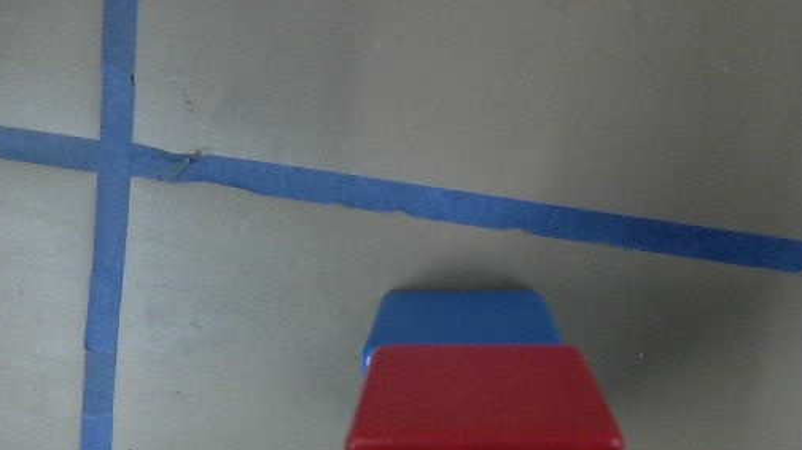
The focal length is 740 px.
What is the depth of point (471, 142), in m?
0.216
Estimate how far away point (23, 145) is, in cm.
22.1
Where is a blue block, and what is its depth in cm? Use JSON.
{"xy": [412, 317], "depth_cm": 20.3}
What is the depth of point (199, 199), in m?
0.222
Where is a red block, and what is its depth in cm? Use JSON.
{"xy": [487, 449], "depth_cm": 13.0}
